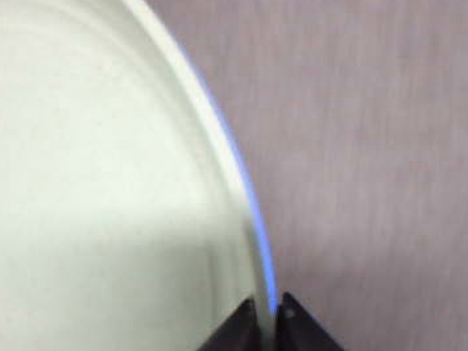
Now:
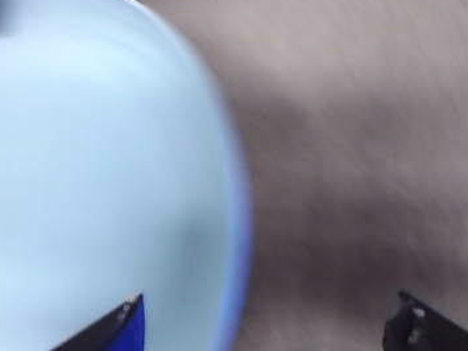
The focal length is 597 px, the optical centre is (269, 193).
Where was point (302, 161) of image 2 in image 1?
out of view
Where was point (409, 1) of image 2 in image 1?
[417, 204]
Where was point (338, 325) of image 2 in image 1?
out of view
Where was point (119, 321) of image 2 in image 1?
on the gripper
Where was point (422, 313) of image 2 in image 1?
on the gripper
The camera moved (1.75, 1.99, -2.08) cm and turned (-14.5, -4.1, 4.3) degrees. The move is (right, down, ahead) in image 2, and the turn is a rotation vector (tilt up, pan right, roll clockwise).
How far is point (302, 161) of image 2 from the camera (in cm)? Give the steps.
Same point in image 1: out of view, so can't triangulate
Estimated depth ~ 28.9 cm
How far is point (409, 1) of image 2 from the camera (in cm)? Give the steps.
Same point in image 1: (417, 204)
Lens distortion: small
With the camera's turn undone = (417, 204) rotated by (14.5, 4.1, -4.3) degrees = (463, 35)
Parallax in x = 463 - 409 = 54 px
Pixels from centre = 463 - 269 = 194 px
Depth = (focal length * move right - pixels from centre * move ahead) / parallax = (597 * 1.75 - 194 * (-2.08)) / 54 = (1044.75 - (-403.52)) / 54 = 1448.27 / 54 = 26.8 cm
